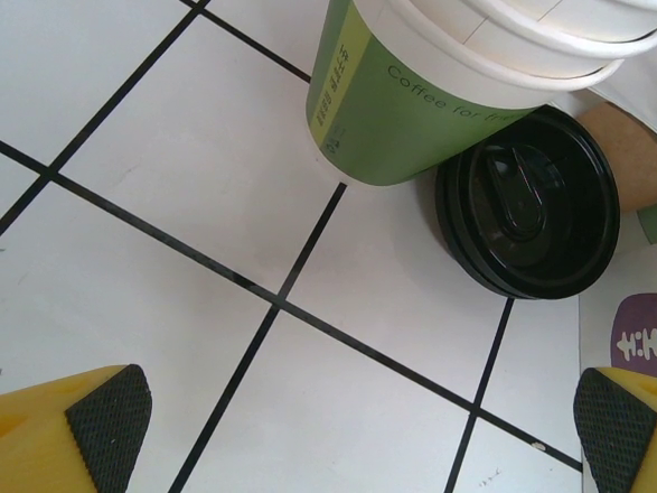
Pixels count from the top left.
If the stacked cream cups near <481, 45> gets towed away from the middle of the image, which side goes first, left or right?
Right.
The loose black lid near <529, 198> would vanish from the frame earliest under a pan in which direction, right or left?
Left.
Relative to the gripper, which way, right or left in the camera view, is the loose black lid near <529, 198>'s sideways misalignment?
Right.
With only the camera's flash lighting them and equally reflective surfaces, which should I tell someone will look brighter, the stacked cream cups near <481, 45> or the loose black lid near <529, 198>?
The stacked cream cups.
